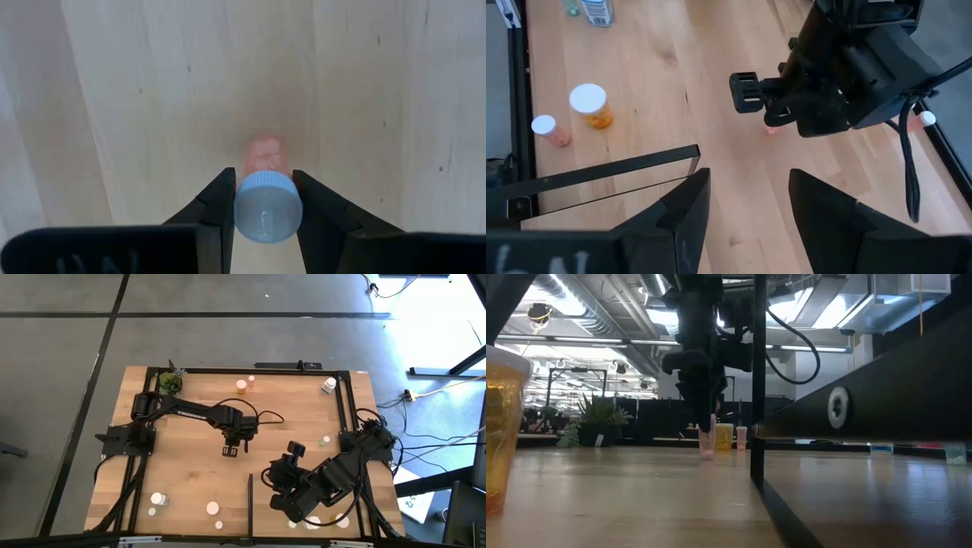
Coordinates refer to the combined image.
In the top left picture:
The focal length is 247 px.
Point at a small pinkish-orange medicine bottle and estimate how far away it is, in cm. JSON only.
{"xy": [265, 155], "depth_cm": 14.6}
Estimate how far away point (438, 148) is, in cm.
14.0
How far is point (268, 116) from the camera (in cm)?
14.3
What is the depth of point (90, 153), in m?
0.156
